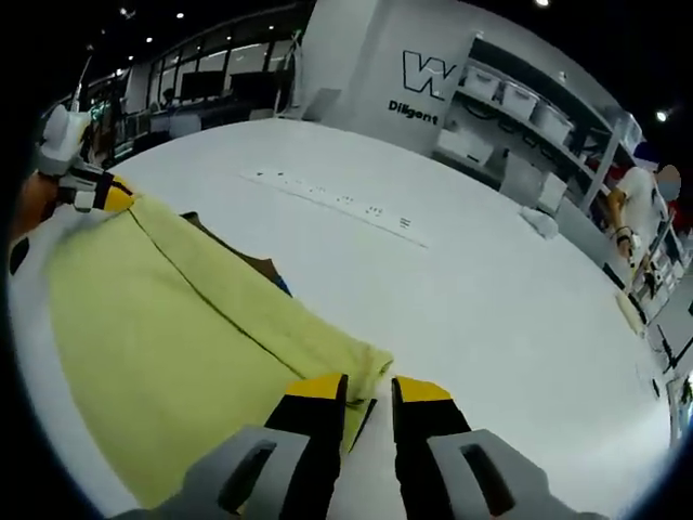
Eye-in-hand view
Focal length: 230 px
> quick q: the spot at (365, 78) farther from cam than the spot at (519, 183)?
yes
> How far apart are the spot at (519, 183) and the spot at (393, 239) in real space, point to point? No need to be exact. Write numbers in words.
one hundred sixty-two centimetres
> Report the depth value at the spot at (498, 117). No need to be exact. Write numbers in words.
one hundred fifty-nine centimetres
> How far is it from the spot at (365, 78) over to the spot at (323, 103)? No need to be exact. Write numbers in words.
sixty-seven centimetres
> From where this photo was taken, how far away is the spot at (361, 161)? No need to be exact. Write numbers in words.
forty-five centimetres
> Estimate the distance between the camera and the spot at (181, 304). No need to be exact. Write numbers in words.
twelve centimetres
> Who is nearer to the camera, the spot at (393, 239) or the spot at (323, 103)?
the spot at (393, 239)
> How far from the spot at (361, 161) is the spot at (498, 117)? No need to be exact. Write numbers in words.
two hundred twenty-three centimetres
